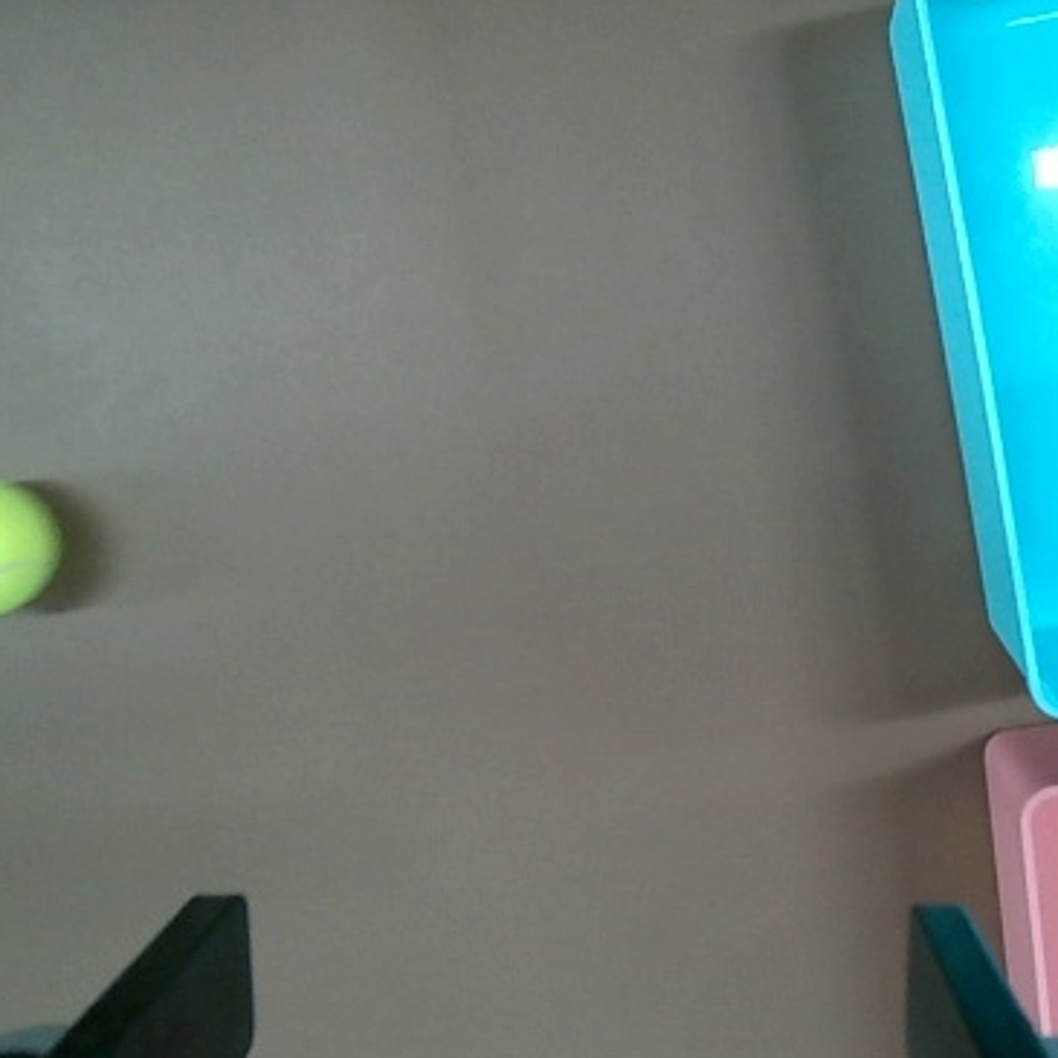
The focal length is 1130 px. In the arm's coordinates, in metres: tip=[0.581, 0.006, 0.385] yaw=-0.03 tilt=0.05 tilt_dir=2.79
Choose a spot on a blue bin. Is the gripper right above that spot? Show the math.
Blue bin: pixel (1004, 491)
Spot straight below the gripper: (670, 564)
Gap right in the image ≈ 0.136 m
Gap up in the image ≈ 0.041 m
Image right, in the arm's axes = (cos(yaw), sin(yaw)) = (cos(-0.03), sin(-0.03)) = (1.000, -0.030)
Image up, in the arm's axes = (-sin(yaw), cos(yaw)) = (0.030, 1.000)
Move = gap right × image right + gap up × image up = 0.136 × (1.000, -0.030) + 0.041 × (0.030, 1.000) = (0.137, 0.037) m
Target = tip + move = (0.581, 0.006) + (0.137, 0.037) = (0.718, 0.043) m
Distance to move = √(0.137² + 0.037²) = 0.142 m
Lined up (within 0.02 m)? 0.142 ≥ 0.02, so no
